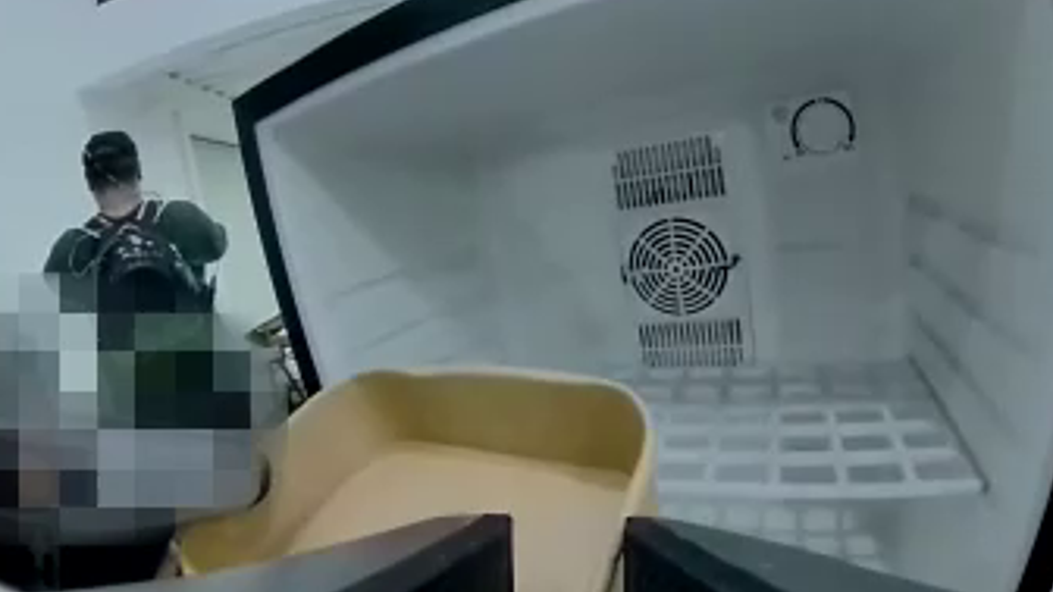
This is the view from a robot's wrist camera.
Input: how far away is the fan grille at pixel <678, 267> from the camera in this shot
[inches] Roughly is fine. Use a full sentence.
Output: The range from the camera to the fan grille at pixel <678, 267> is 15 in.
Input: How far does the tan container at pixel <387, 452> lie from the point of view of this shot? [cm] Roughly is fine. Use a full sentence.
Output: The tan container at pixel <387, 452> lies at roughly 21 cm from the camera.
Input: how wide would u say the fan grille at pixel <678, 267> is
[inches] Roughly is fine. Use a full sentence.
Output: For the fan grille at pixel <678, 267>, the width is 3 in.
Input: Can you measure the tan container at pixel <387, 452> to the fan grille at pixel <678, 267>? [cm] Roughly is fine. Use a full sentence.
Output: Going straight from the tan container at pixel <387, 452> to the fan grille at pixel <678, 267> covers 26 cm.
